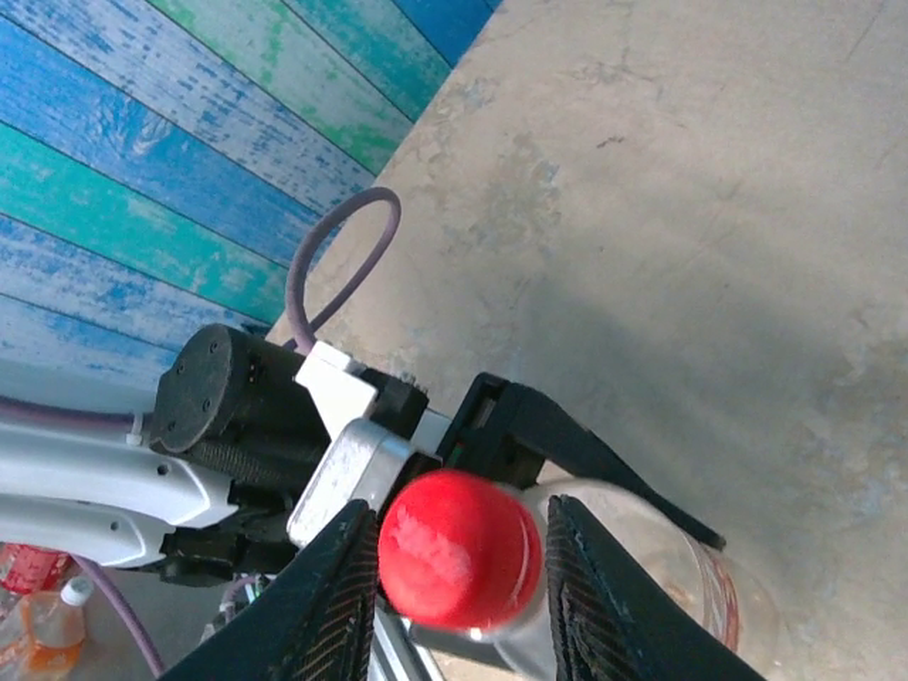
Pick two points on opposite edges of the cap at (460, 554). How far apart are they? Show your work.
Real size ≈ 3.0 cm
Opposite edges: (450, 628), (472, 475)
Size in the image = √((472 - 450)² + (628 - 475)²) = 155 px
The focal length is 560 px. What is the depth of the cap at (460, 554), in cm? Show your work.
Distance = focal length · real size / size in the image = 560 · 3.0 / 155 = 10.8 cm
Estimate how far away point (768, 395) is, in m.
0.306
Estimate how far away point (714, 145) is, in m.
0.380
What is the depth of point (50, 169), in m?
0.523
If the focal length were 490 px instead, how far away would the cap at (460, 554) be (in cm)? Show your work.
Distance = focal length · real size / size in the image = 490 · 3.0 / 155 = 9.5 cm
